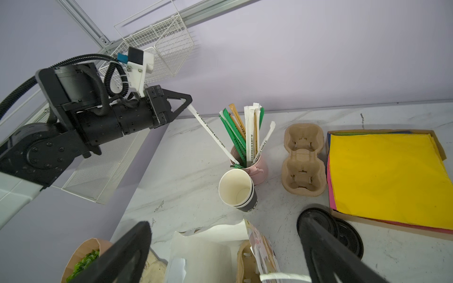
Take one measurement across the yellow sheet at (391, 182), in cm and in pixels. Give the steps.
Real size ≈ 19.6 cm
Edge pixels: (391, 134), (391, 220)
Size in pixels = 220 - 134 = 86 px
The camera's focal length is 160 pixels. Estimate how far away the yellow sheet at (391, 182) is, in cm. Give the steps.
Depth = focal length * real size / size in pixels = 160 * 19.6 / 86 = 36.5 cm
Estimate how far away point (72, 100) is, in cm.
21.8
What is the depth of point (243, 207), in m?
0.40
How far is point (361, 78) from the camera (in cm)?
47.1
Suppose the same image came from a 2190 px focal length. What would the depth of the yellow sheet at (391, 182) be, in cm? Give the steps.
Depth = focal length * real size / size in pixels = 2190 * 19.6 / 86 = 499.1 cm
